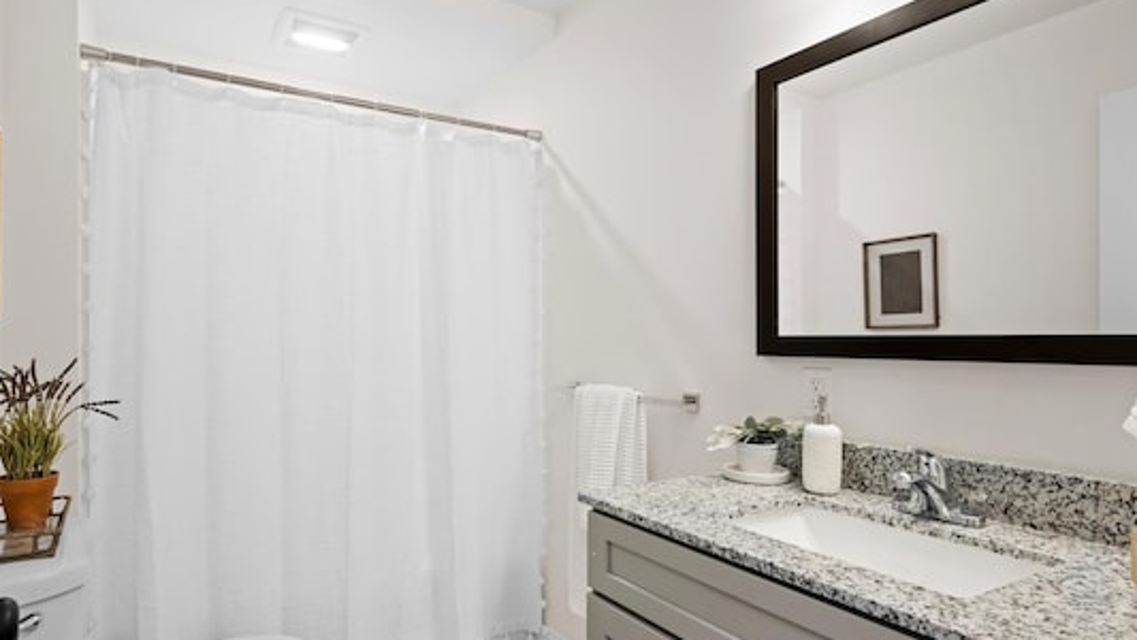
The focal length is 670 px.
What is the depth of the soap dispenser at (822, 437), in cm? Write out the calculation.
Opposite edges: (821, 392), (818, 495)
Actual size ~ 22.1 cm
Size in the image = sqrt((821 - 818)**2 + (495 - 392)**2) = 103 px
Distance = focal length * actual size / size in the image = 670 * 22.1 / 103 = 143.8 cm
